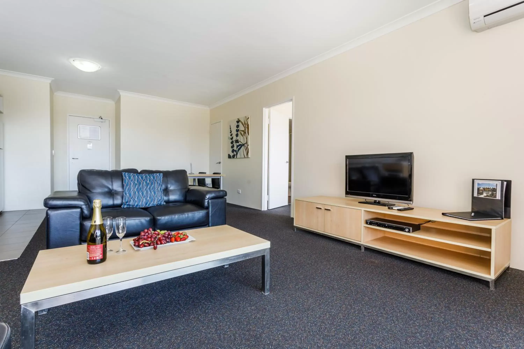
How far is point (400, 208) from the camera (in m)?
2.477
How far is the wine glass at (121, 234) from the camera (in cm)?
145.2
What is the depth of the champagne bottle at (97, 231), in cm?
129.9
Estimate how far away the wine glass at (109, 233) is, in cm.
140.2
